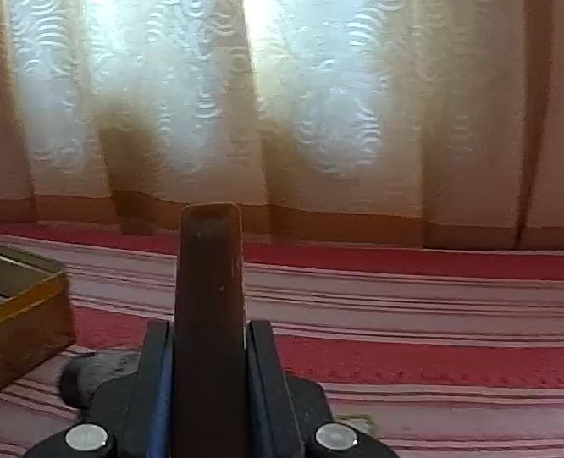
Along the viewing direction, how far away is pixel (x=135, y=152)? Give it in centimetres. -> About 52.0 centimetres.
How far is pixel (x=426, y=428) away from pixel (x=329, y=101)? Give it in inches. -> About 12.1 inches.
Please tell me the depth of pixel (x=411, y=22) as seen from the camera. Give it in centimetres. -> About 43.7 centimetres.
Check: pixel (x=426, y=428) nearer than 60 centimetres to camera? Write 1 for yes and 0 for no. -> 1
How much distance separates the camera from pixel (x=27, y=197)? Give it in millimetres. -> About 525 millimetres.
